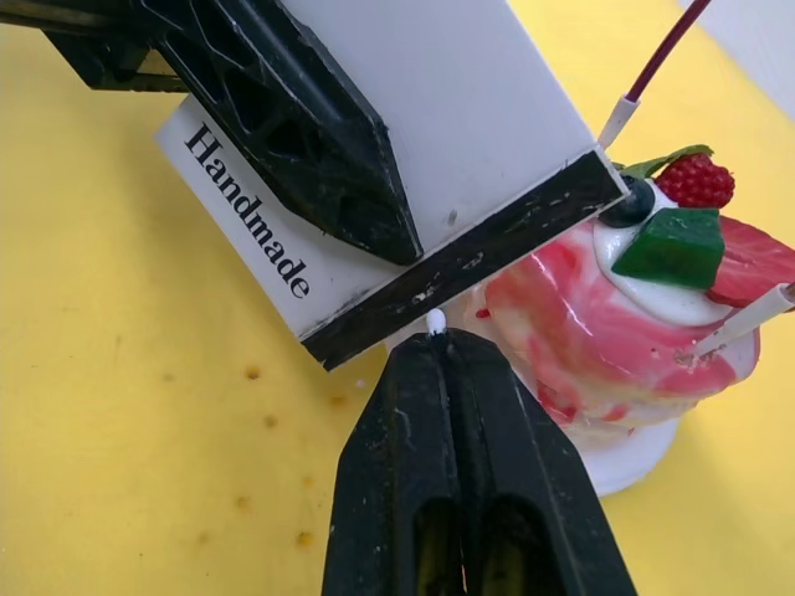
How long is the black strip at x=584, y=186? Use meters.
0.077
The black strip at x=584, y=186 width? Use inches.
0.4
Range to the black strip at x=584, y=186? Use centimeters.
9.2
